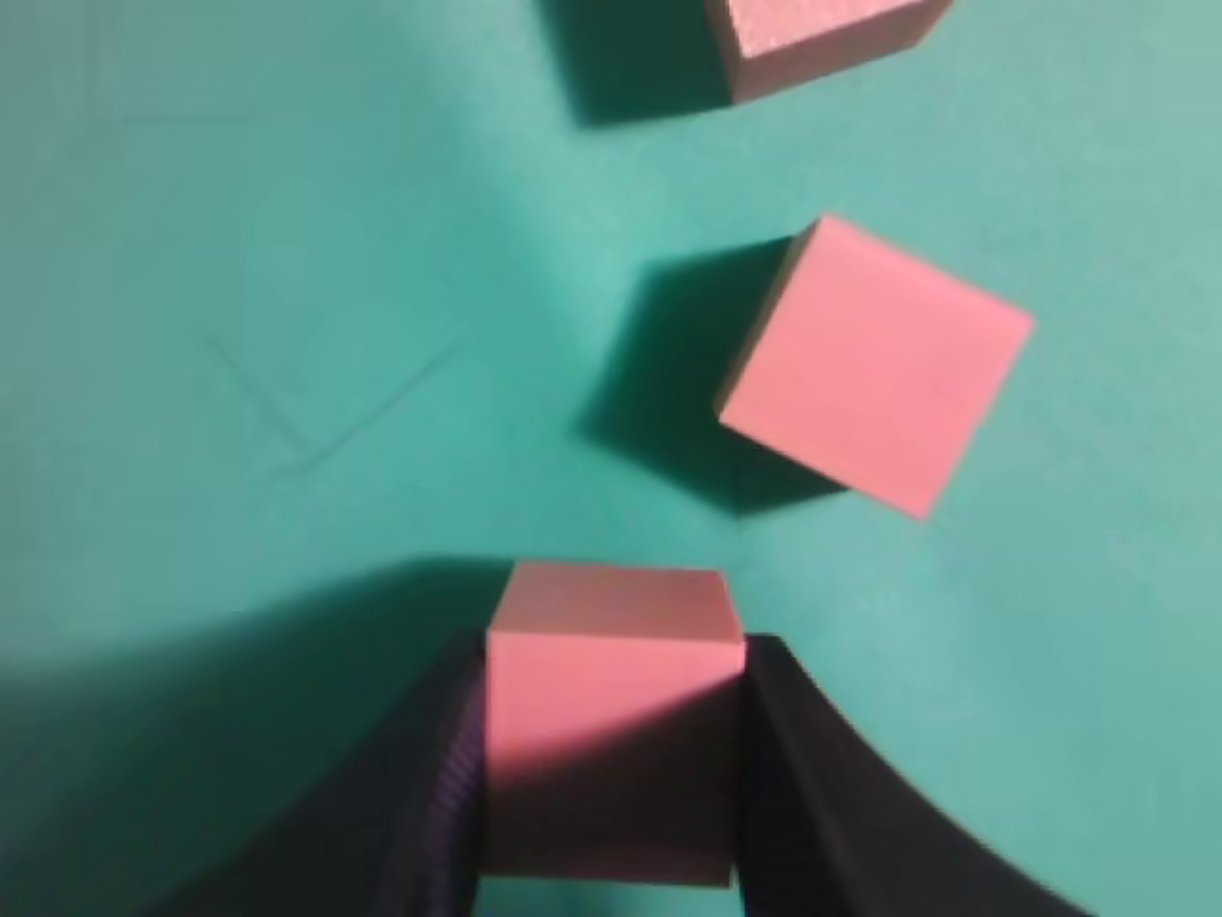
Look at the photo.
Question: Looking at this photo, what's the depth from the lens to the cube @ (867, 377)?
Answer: About 4.8 in from the camera.

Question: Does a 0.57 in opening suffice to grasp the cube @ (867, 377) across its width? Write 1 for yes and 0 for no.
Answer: 0

